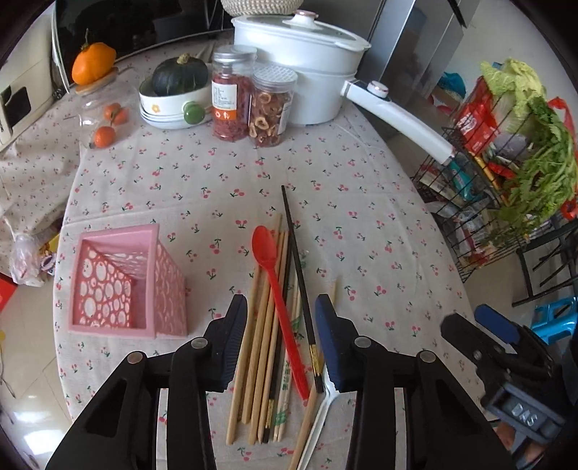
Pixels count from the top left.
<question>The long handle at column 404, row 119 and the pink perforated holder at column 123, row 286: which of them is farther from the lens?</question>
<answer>the long handle</answer>
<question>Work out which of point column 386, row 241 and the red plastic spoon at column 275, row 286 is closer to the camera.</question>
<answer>the red plastic spoon at column 275, row 286</answer>
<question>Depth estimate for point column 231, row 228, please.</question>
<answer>roughly 25.5 centimetres</answer>
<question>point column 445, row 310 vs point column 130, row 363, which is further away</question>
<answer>point column 445, row 310</answer>
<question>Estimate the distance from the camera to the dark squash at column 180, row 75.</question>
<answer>roughly 24.6 centimetres</answer>
